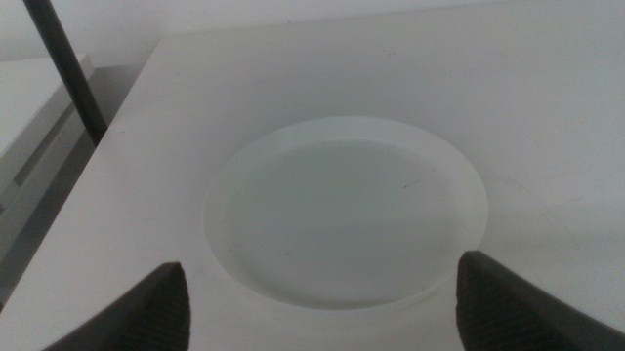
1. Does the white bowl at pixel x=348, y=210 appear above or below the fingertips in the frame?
above
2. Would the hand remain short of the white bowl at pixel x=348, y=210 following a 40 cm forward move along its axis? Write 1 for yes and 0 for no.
0
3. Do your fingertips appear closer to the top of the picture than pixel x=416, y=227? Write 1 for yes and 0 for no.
0
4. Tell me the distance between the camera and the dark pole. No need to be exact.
roughly 39 cm
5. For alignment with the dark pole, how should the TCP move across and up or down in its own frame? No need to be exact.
left 22 cm, then up 2 cm
